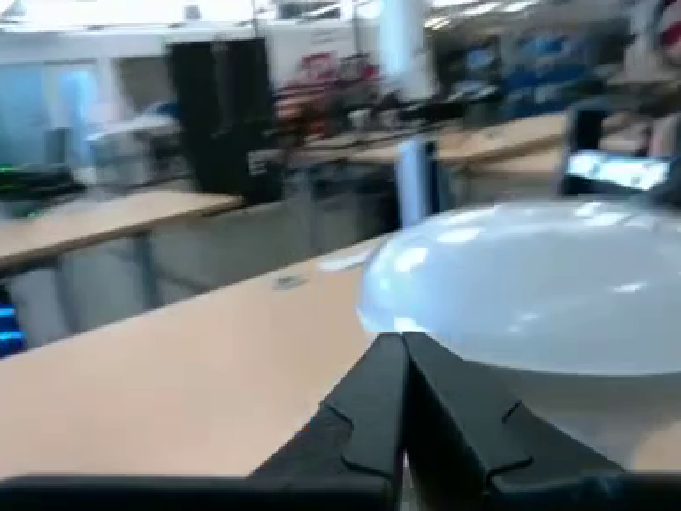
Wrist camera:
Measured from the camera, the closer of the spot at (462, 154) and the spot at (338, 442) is the spot at (338, 442).
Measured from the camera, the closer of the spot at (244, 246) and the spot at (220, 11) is the spot at (244, 246).
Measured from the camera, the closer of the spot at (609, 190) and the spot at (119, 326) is the spot at (609, 190).
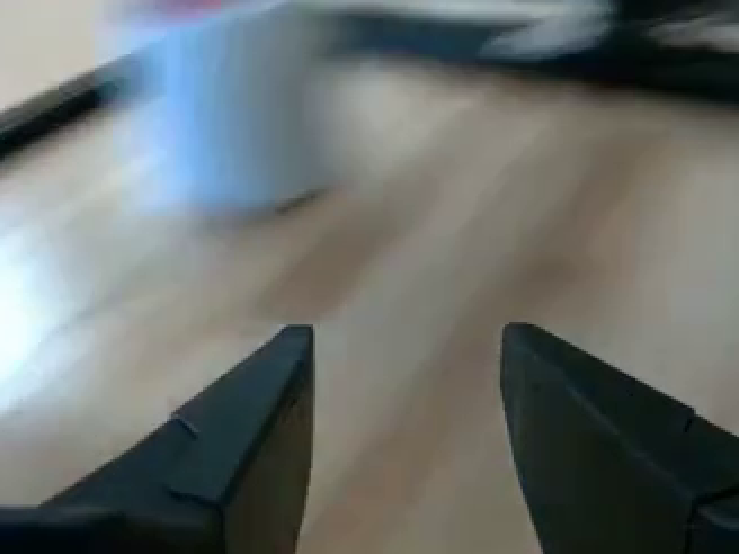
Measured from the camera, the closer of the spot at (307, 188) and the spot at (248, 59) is the spot at (248, 59).
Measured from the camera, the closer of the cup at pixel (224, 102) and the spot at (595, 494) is the spot at (595, 494).
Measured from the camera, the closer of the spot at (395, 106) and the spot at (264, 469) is the spot at (264, 469).
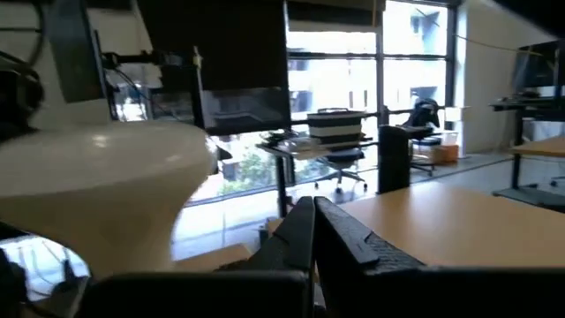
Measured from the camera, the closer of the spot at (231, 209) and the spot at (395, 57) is the spot at (231, 209).
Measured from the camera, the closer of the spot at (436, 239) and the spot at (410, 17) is the spot at (436, 239).
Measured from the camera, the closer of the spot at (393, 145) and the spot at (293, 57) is the spot at (393, 145).
